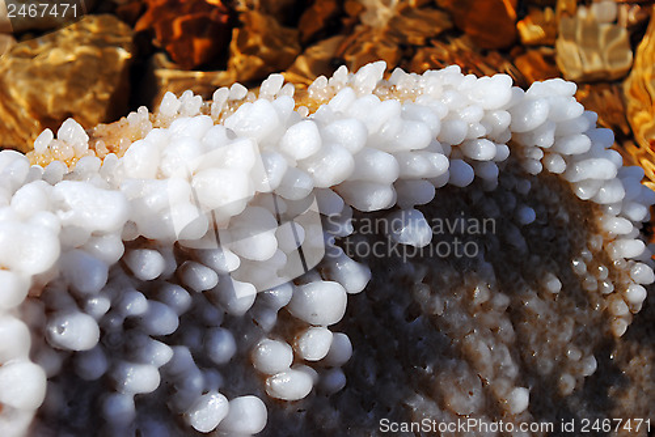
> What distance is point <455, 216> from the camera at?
Roughly 0.297 m
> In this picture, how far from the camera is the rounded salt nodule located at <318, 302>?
Roughly 0.263 m
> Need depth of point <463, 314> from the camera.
Roughly 0.292 m
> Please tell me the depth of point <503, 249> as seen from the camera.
Roughly 0.305 m
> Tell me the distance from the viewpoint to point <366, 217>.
Roughly 0.281 m
